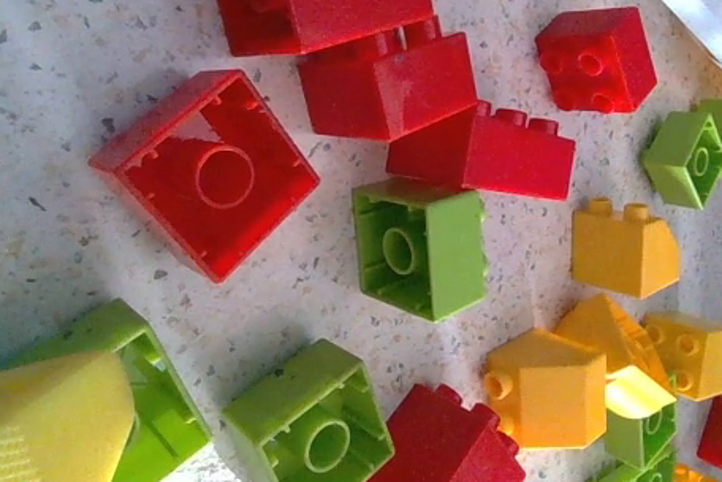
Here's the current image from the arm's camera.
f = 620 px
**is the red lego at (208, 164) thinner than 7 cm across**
Yes

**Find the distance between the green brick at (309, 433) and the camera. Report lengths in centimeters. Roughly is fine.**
About 15 cm

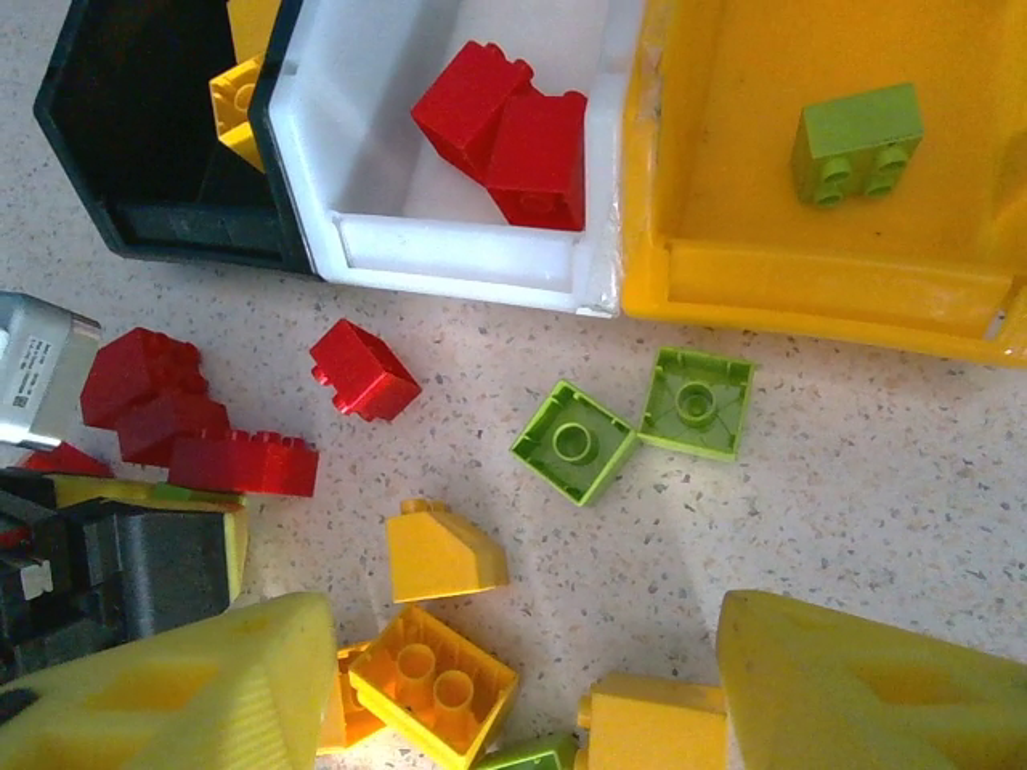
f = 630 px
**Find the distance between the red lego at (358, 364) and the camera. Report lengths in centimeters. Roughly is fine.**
About 23 cm

